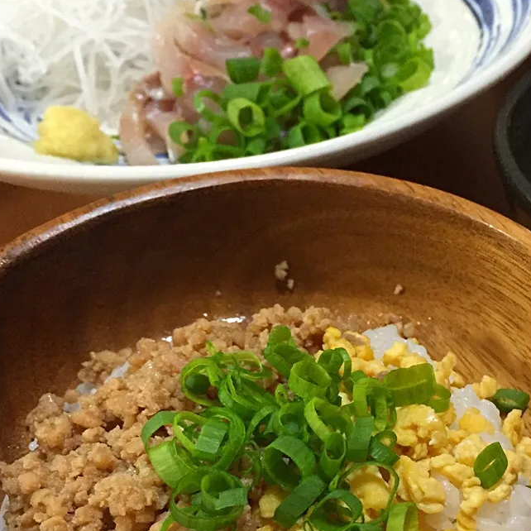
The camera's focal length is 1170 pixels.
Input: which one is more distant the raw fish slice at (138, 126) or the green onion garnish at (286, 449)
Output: the raw fish slice
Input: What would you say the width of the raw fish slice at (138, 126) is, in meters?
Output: around 0.014m
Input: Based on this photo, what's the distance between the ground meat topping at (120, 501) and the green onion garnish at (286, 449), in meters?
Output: around 0.034m
